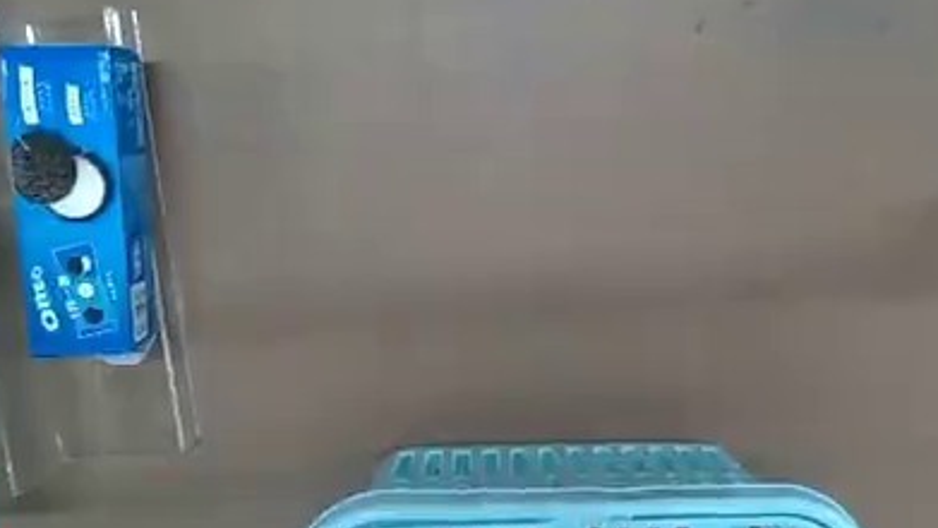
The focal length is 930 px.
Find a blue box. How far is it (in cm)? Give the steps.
Location: (75, 97)
Endpoints: (70, 46), (96, 354)
Size in pixels = √((96 − 70)² + (354 − 46)²) = 309 px
True size ≈ 17.4 cm
Depth = focal length × true size / size in pixels = 930 × 17.4 / 309 = 52.4 cm
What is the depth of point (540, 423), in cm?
65.6
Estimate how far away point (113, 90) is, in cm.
51.6
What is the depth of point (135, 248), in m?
0.552
